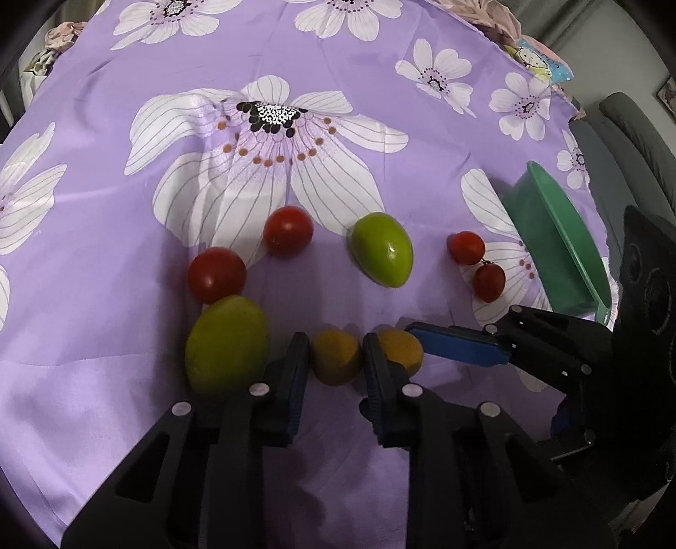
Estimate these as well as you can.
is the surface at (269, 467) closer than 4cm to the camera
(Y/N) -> N
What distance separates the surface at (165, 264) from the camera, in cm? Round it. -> 9cm, roughly.
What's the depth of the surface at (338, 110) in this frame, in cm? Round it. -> It's 23cm away.
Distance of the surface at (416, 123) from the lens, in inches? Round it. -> It's 11in away.
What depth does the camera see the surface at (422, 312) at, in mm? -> I'd say 164mm.
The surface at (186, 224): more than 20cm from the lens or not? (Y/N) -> N
